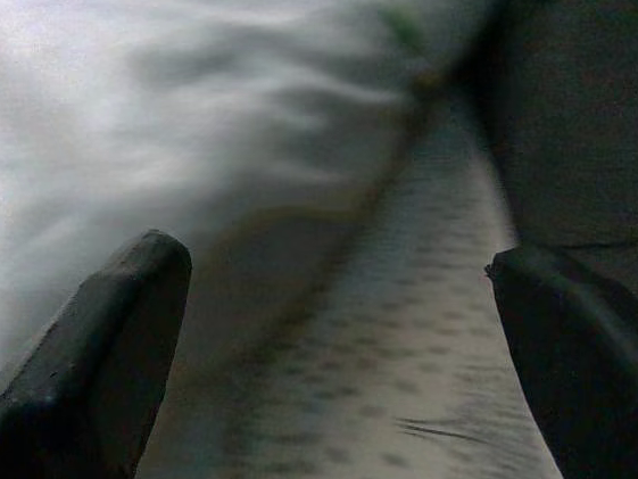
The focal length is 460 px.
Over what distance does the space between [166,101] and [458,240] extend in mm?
266

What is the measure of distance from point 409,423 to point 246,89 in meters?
0.193

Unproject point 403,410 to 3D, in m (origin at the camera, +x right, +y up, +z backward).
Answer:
(0.047, -0.096, -0.261)

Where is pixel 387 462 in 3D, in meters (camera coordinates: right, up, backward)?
(0.035, -0.115, -0.239)

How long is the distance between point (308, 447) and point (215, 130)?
0.164m

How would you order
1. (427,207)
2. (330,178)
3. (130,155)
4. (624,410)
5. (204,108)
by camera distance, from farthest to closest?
(427,207) → (330,178) → (204,108) → (130,155) → (624,410)

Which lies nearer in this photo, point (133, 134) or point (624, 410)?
point (624, 410)

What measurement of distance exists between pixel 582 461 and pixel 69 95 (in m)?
0.173

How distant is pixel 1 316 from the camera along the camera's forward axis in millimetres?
118

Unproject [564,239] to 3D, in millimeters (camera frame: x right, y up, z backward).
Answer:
(166, 0, -317)

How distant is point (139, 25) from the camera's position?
187mm

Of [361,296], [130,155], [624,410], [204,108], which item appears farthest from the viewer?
[361,296]

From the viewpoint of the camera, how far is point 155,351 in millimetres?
80

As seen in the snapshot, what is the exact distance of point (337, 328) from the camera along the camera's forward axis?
11.40 inches

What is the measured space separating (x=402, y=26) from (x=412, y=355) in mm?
206

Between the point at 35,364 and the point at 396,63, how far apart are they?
0.263 meters

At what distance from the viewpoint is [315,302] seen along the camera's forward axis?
0.299 metres

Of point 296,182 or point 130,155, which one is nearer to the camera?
point 130,155

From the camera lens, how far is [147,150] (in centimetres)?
15.5

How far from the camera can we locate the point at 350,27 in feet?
0.829

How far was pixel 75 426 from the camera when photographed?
56 mm

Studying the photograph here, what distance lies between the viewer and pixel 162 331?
0.083 metres

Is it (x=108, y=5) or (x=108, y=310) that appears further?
(x=108, y=5)
